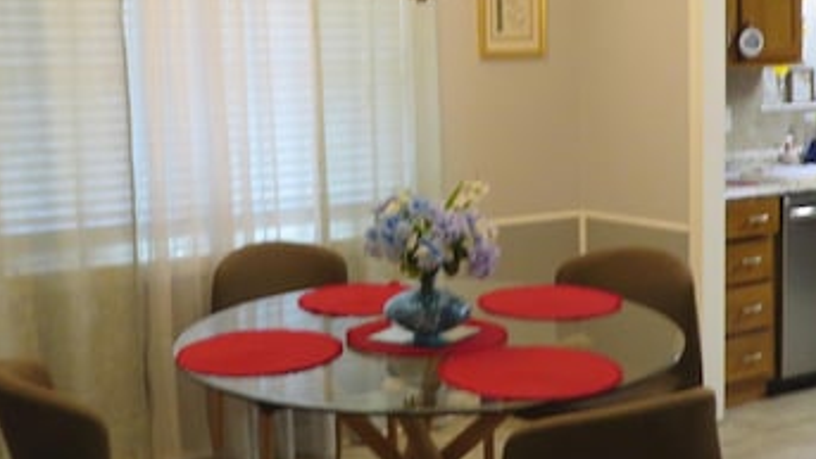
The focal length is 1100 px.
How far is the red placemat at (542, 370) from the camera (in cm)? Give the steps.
Edge pixels: (439, 373), (621, 373)
Physical size ≈ 37.8 cm
Apparent size = 621 - 439 = 182 px
Depth = focal length × physical size / apparent size = 1100 × 37.8 / 182 = 228.5 cm
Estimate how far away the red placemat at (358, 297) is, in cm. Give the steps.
Edge pixels: (302, 293), (400, 293)
Physical size ≈ 26.5 cm
Apparent size = 400 - 302 = 98 px
Depth = focal length × physical size / apparent size = 1100 × 26.5 / 98 = 297.4 cm
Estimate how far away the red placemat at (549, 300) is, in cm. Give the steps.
Edge pixels: (477, 302), (622, 302)
Physical size ≈ 38.1 cm
Apparent size = 622 - 477 = 145 px
Depth = focal length × physical size / apparent size = 1100 × 38.1 / 145 = 289.0 cm
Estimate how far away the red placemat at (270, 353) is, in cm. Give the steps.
Edge pixels: (175, 356), (342, 350)
Physical size ≈ 37.4 cm
Apparent size = √((342 - 175)² + (356 - 350)²) = 167 px
Depth = focal length × physical size / apparent size = 1100 × 37.4 / 167 = 246.3 cm
